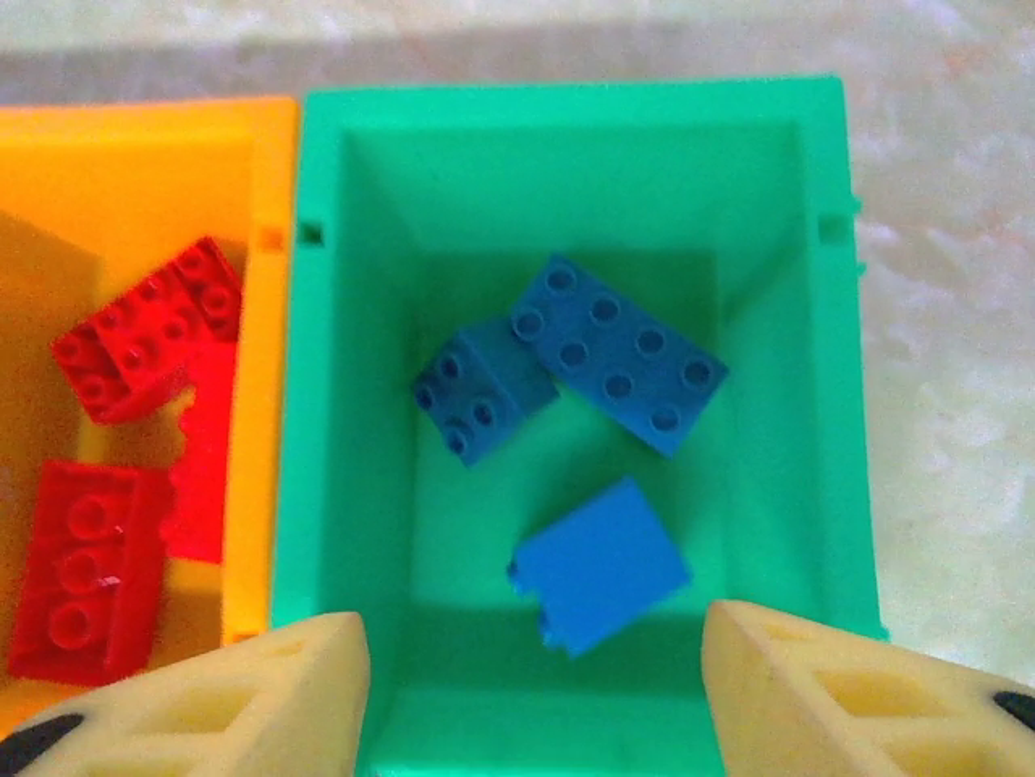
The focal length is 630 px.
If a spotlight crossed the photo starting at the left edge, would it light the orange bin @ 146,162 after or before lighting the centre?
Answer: before
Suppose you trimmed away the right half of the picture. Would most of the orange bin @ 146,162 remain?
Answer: yes
